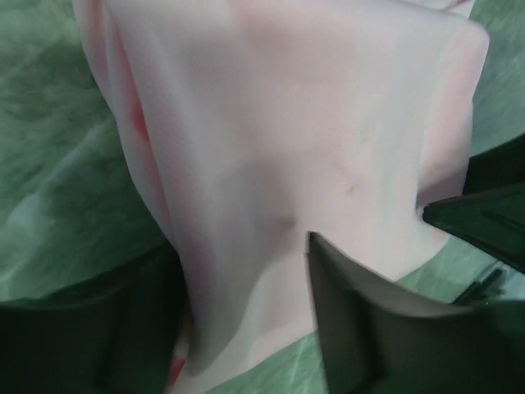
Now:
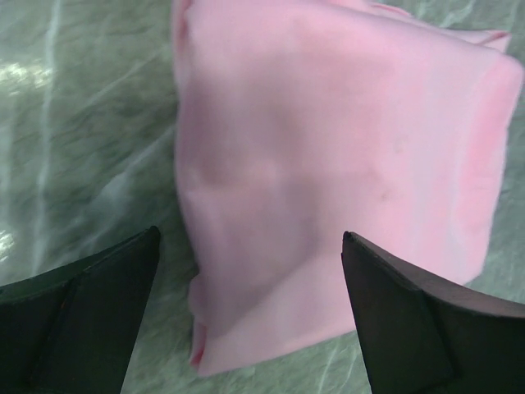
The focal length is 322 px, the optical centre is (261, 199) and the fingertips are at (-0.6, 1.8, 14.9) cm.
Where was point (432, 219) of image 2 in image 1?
[400, 207]
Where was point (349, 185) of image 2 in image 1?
[314, 180]
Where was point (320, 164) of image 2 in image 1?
[281, 159]
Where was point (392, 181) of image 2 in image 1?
[360, 174]
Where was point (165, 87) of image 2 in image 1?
[78, 80]
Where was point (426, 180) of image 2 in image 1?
[394, 166]
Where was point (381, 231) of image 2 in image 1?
[348, 225]
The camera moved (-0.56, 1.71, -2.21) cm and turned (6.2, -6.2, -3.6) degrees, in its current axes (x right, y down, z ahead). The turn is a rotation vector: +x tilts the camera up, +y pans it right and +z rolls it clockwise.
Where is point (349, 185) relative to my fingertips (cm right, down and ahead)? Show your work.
Same point in image 1: (314, 180)
Lens distortion: small
Corrected for the turn = (314, 180) rotated by (-6.2, 6.2, 3.6) degrees = (351, 219)
Shift in y = 219 - 185 = 34 px
Pixels from centre = 219 - 199 = 20 px
Depth = (focal length * move down - pixels from centre * move ahead) / shift = (322 * 1.71 - 20 * (-2.21)) / 34 = (550.62 - (-44.2)) / 34 = 594.82 / 34 = 17.5 cm
Right of the camera = (x - centre x) * depth / focal length = (349 - 261) * 17.5 / 322 = 4.8 cm
Down from the camera = (y - centre y) * depth / focal length = (185 - 199) * 17.5 / 322 = -0.8 cm
Offset = (right, down, depth) - fingertips = (4.8, -0.8, 17.5) - (-0.6, 1.8, 14.9) = (5.4, -2.6, 2.6) cm
Would the fingertips close on that exact spot? no
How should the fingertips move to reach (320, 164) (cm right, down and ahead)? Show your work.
Same point in image 1: (281, 159)
Lens distortion: small
Corrected for the turn = (281, 159) rotated by (-6.2, 6.2, 3.6) degrees = (317, 196)
Shift in y = 196 - 164 = 32 px
Pixels from centre = 196 - 199 = -3 px
Depth = (focal length * move down - pixels from centre * move ahead) / shift = (322 * 1.71 - (-3) * (-2.21)) / 32 = (550.62 - 6.63) / 32 = 543.99 / 32 = 17.0 cm
Right of the camera = (x - centre x) * depth / focal length = (320 - 261) * 17.0 / 322 = 3.1 cm
Down from the camera = (y - centre y) * depth / focal length = (164 - 199) * 17.0 / 322 = -1.8 cm
Offset = (right, down, depth) - fingertips = (3.1, -1.8, 17.0) - (-0.6, 1.8, 14.9) = (3.7, -3.6, 2.1) cm
Would the fingertips close on that exact spot? no
